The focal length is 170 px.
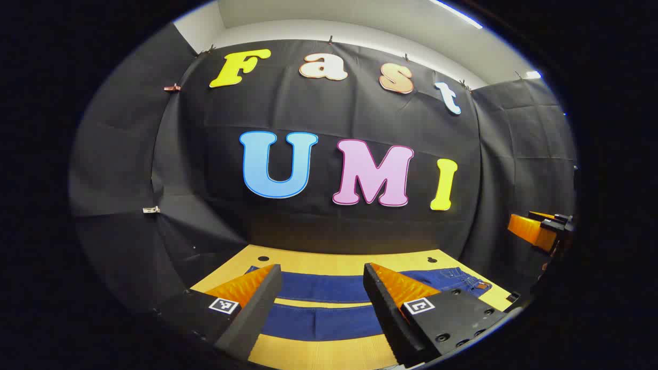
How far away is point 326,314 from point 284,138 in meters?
0.75

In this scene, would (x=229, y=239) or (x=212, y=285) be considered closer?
(x=212, y=285)

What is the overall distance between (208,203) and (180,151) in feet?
1.15

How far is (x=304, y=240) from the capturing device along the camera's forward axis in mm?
787

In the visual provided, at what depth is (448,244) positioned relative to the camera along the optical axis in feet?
2.57

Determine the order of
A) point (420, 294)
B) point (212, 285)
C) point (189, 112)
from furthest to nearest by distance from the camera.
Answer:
point (189, 112), point (212, 285), point (420, 294)

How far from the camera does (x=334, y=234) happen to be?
77.2 centimetres

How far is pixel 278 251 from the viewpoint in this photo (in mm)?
807

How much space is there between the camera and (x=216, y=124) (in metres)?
0.65

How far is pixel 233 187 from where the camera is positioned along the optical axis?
0.70m

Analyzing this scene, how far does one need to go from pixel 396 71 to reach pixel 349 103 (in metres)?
0.40

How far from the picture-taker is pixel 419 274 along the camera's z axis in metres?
0.60

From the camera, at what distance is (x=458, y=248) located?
786 millimetres

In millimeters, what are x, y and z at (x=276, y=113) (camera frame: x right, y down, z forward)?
(-229, -357, 668)

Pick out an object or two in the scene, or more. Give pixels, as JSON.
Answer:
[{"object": "tabletop", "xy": [313, 355]}]

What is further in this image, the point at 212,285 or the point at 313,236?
the point at 313,236

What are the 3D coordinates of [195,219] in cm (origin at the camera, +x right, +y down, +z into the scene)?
(-68.2, 20.0, 66.8)

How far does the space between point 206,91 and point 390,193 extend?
3.681ft
